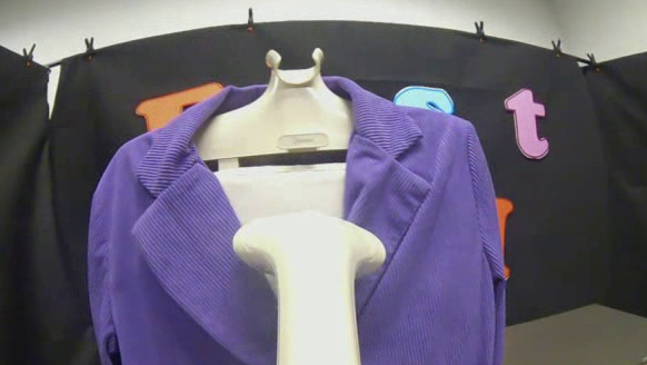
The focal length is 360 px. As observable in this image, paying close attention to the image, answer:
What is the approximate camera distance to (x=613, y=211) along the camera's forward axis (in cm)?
132.3

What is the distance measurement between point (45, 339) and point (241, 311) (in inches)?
39.85

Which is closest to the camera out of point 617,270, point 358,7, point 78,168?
point 78,168

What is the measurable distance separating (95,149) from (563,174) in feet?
6.022

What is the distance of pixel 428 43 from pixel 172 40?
101.6cm

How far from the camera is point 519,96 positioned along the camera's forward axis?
139.0cm

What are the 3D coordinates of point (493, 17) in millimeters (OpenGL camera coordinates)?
(1030, 1274, -1914)

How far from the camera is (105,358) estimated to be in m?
0.300

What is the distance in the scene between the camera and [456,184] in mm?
408

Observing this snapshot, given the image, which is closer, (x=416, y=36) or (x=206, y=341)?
(x=206, y=341)

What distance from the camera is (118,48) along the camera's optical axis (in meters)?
1.240

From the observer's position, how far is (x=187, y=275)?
1.034ft

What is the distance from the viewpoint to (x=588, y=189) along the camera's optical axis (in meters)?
1.333

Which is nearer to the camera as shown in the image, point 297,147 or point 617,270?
point 297,147

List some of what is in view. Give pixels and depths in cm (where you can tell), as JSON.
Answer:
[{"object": "purple corduroy jacket", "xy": [187, 288], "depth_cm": 30.8}, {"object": "cream hanger stand", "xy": [288, 116]}]

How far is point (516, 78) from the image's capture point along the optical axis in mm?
1416

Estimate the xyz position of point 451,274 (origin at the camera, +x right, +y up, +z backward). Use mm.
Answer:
(140, -109, -365)

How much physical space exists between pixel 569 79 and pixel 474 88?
66.9 centimetres
